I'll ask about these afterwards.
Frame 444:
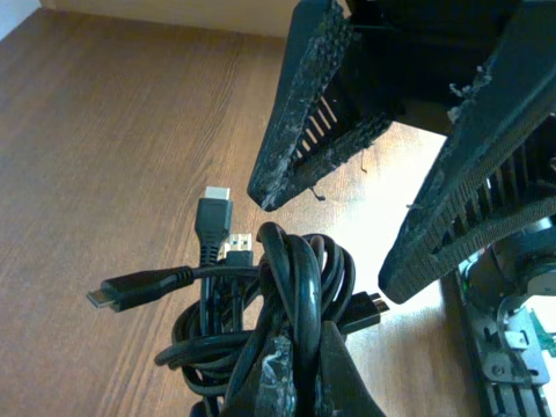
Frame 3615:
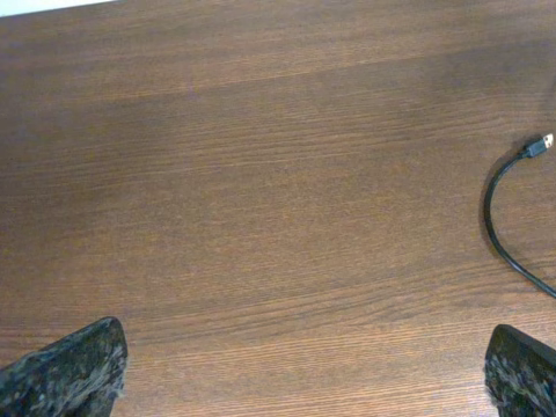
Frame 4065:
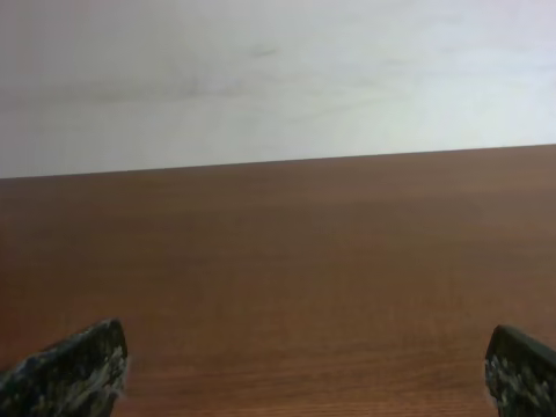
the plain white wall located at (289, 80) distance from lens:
56.8 centimetres
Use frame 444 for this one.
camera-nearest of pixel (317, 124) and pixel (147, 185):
Pixel (317, 124)
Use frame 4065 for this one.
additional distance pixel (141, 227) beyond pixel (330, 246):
8.1 centimetres
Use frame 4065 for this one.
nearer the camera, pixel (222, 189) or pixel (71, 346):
Pixel (71, 346)
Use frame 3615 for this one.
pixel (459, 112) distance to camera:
38.4 centimetres
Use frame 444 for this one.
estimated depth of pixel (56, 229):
46.6 centimetres
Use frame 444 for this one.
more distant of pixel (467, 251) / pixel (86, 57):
Pixel (86, 57)
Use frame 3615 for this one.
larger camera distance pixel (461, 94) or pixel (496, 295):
Pixel (461, 94)
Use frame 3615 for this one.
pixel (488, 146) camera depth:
36.8 centimetres
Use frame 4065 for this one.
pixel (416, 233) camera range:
41.6 centimetres
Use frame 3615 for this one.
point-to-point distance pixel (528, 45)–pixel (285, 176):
31.2 centimetres
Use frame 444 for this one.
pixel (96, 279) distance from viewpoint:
42.8 centimetres
